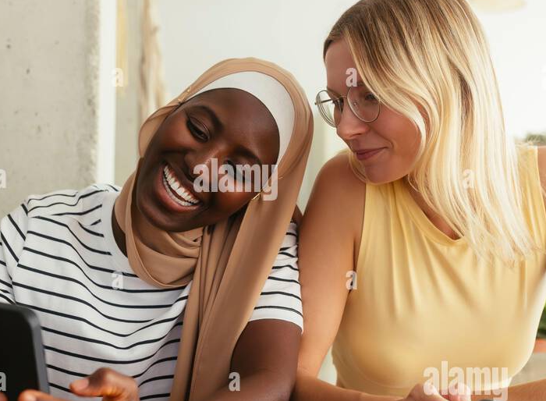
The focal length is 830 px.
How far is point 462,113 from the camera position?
4.73ft

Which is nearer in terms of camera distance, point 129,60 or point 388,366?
point 388,366

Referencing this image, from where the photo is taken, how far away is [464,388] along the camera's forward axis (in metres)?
1.25

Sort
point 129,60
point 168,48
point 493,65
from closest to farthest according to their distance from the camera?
1. point 493,65
2. point 129,60
3. point 168,48

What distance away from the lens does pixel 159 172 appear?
4.16 feet

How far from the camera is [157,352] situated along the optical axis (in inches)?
50.5

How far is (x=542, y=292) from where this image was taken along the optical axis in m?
1.48

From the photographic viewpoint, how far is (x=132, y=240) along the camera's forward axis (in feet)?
4.15

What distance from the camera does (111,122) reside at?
77.7 inches

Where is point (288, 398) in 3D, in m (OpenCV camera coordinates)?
(0.02, 0.27, 1.14)

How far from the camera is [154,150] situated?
1.29 metres

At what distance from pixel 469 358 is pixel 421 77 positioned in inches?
18.9

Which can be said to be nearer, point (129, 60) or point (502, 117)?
point (502, 117)

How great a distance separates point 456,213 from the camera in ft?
4.66

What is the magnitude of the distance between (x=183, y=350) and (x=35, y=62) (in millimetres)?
806

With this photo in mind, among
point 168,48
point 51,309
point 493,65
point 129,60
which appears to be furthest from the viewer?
point 168,48

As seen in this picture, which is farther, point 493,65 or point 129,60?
point 129,60

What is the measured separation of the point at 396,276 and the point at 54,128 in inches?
31.2

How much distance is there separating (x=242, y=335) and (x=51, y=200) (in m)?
0.43

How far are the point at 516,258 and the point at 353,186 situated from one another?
0.99 feet

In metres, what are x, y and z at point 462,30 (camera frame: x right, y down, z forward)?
(0.32, -0.29, 1.42)

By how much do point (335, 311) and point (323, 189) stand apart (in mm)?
229

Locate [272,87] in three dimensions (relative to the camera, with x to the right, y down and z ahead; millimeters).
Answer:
(-1, -179, 1327)
